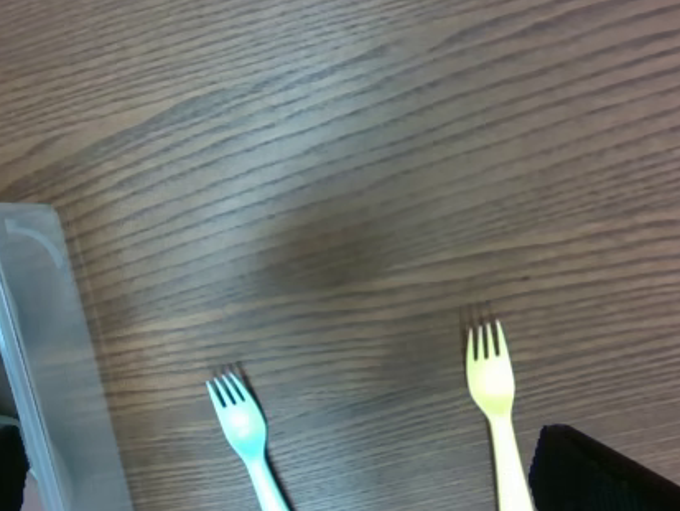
Measured from the fingertips, the pale green fork seen at (489, 368) is 24.3 centimetres away.
